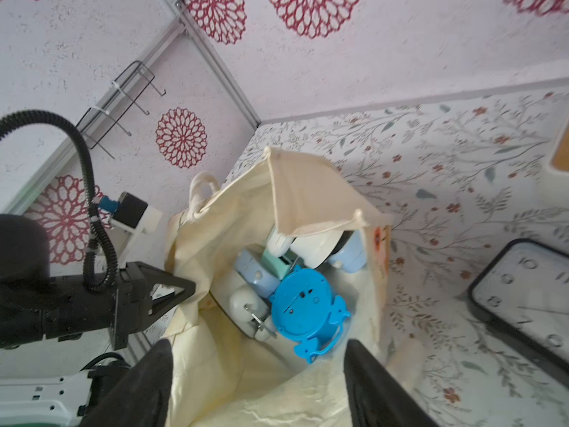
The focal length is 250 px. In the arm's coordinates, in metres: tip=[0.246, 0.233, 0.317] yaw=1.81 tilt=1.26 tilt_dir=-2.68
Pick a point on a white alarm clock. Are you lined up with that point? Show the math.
White alarm clock: at (540, 296)
Spot straight below the gripper: (410, 418)
Offset right in the image ≈ 0.160 m
Offset up in the image ≈ 0.085 m
Image right, in the arm's axes = (cos(yaw), sin(yaw)) = (cos(1.81), sin(1.81)) = (-0.237, 0.972)
Image up, in the arm's axes = (-sin(yaw), cos(yaw)) = (-0.972, -0.237)
Move = offset right * image right + offset up * image up = 0.160 * (-0.237, 0.972) + 0.085 * (-0.972, -0.237) = (-0.121, 0.135) m
Target = tip + move = (0.246, 0.233) + (-0.121, 0.135) = (0.125, 0.368) m
Length of the move = sqrt((-0.121)^2 + 0.135^2) = 0.181 m
Lined up (within 0.02 m)? 0.181 >= 0.02, so no
